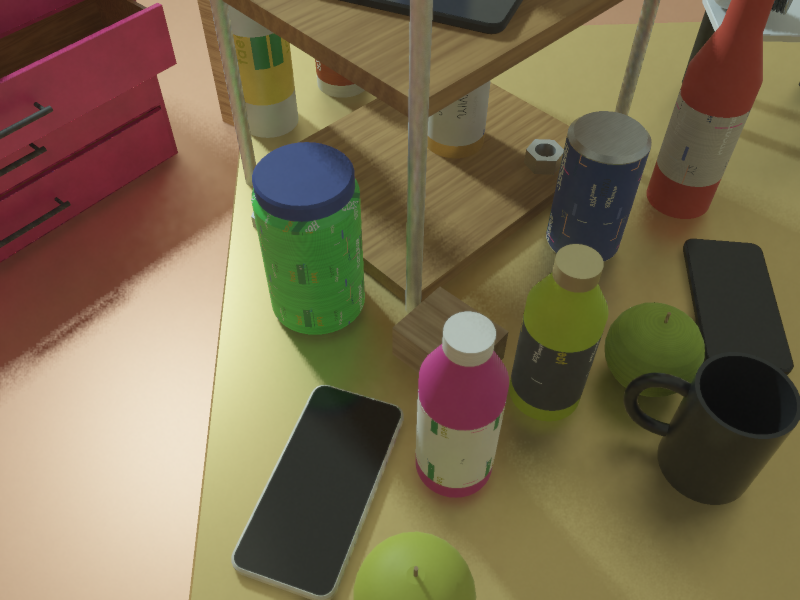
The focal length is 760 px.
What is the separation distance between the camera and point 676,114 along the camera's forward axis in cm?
65.7

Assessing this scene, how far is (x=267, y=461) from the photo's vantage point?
1.803 feet

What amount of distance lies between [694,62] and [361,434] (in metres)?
0.405

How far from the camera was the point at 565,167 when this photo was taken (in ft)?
2.028

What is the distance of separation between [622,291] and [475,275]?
0.127m

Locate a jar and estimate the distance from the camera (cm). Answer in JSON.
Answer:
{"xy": [310, 236], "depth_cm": 53.1}

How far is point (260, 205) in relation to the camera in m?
0.533

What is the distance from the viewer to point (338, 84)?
32.44 inches

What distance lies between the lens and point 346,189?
0.528m

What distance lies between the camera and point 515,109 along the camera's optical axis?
798mm

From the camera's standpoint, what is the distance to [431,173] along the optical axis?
2.398 ft

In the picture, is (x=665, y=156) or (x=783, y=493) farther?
(x=665, y=156)

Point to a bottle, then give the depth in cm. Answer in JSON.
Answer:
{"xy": [559, 336], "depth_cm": 49.4}

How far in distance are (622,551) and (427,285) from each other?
0.256m

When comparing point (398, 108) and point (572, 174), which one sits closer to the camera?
point (398, 108)

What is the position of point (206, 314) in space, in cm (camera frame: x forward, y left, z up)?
(143.4, 36.6, -2.7)

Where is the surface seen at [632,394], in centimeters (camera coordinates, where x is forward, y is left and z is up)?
(52.3, -16.0, -6.5)

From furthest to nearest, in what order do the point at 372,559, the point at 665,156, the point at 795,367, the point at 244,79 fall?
the point at 244,79, the point at 665,156, the point at 795,367, the point at 372,559

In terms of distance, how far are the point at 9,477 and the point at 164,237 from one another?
1.835 feet
